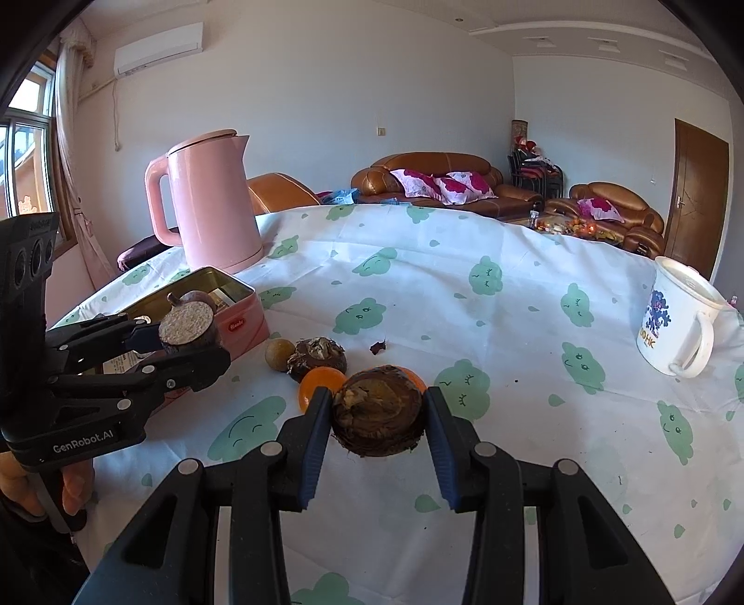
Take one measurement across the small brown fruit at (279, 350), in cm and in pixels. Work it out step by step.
Real span ≈ 2.7 cm
Endpoints: (272, 369), (284, 338)
Span in the image = √((284 − 272)² + (369 − 338)²) = 33 px
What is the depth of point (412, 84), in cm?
235.7
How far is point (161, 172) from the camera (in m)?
0.324
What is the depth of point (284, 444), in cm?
8.0
